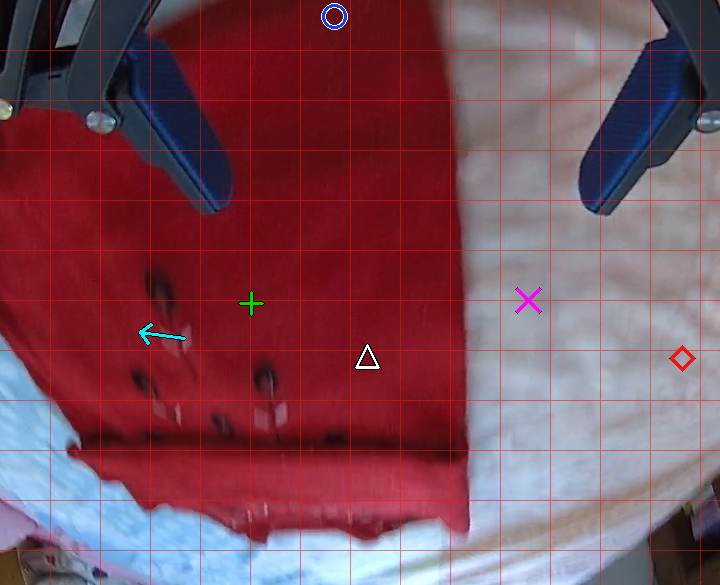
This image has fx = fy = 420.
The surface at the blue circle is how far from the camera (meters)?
Roughly 0.140 meters.

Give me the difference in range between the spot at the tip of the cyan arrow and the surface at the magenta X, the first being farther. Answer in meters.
The gap is 0.032 meters.

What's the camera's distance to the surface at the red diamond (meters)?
I'd estimate 0.218 meters.

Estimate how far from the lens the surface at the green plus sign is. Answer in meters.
It's about 0.218 meters away.

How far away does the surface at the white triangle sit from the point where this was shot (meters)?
Roughly 0.236 meters.

